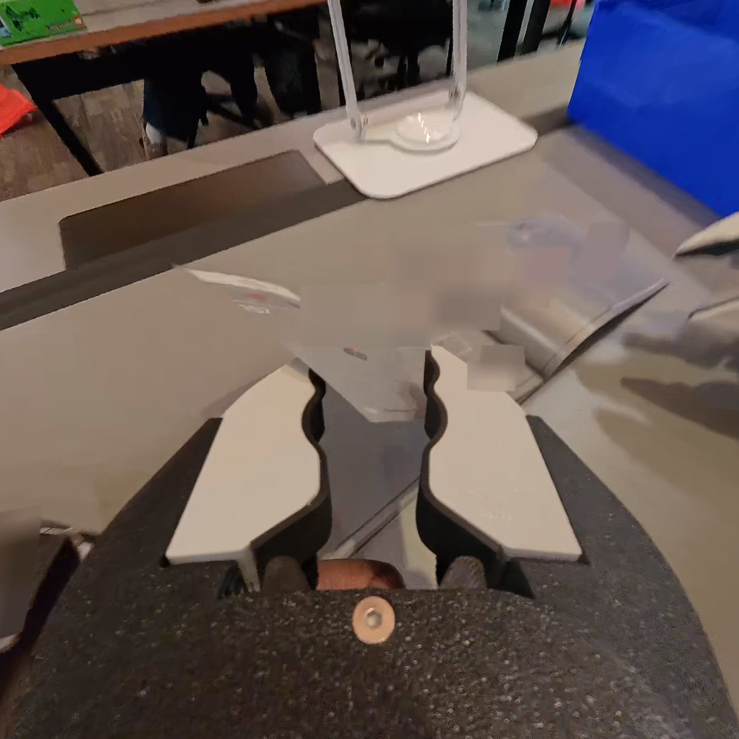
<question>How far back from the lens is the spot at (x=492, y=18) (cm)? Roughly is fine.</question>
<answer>Around 295 cm</answer>
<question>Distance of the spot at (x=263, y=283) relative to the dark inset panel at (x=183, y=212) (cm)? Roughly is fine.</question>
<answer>Around 14 cm</answer>
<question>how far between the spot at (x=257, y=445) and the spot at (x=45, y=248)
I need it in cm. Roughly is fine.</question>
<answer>Around 40 cm</answer>
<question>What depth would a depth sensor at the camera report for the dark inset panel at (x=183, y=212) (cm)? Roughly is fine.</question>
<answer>Around 36 cm</answer>
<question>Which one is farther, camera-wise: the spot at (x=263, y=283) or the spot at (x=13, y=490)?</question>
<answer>The spot at (x=263, y=283)</answer>
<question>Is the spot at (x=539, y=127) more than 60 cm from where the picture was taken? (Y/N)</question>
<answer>N</answer>
